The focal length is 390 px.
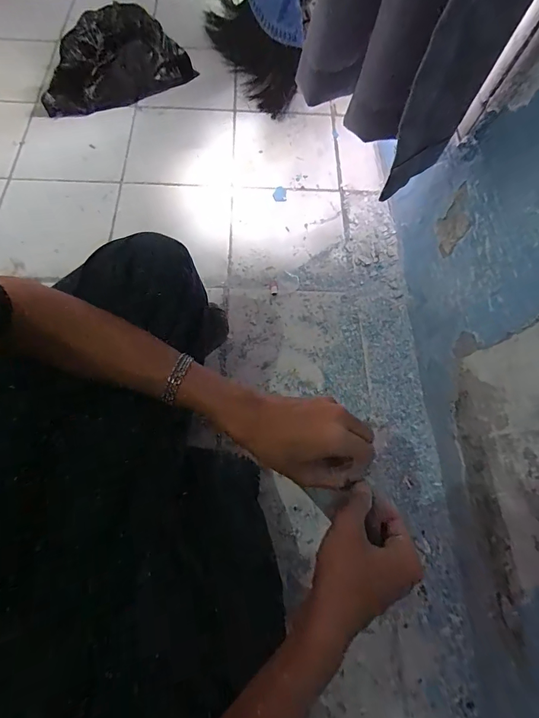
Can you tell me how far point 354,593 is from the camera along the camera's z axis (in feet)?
1.083

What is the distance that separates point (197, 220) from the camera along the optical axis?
0.651m

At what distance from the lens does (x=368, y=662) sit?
47.0 cm

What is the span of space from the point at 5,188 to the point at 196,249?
36.9 centimetres

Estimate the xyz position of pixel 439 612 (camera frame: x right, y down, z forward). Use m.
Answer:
(0.182, 0.266, 0.488)

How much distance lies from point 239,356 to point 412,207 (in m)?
0.363

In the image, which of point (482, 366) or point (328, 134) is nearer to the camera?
point (482, 366)

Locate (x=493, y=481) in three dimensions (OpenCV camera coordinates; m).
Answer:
(0.226, 0.118, 0.438)

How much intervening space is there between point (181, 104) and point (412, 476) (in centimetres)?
77.7

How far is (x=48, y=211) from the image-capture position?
0.637 meters

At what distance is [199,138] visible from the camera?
2.284 feet

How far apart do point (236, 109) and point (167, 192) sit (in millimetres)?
252

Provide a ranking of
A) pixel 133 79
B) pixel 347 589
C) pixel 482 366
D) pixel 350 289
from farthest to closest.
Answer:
pixel 133 79 → pixel 350 289 → pixel 482 366 → pixel 347 589

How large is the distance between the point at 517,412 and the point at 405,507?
0.187m

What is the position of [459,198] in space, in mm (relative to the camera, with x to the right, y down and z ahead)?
(232, -200, 464)

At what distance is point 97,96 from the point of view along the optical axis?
69.1cm

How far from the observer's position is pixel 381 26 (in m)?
0.376

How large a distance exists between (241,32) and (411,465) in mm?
906

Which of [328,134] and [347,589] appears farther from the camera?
[328,134]

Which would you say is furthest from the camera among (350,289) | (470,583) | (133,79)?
(133,79)

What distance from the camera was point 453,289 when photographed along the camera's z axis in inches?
18.96

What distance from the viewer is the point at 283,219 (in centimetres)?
66.2

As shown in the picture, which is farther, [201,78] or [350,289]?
[201,78]
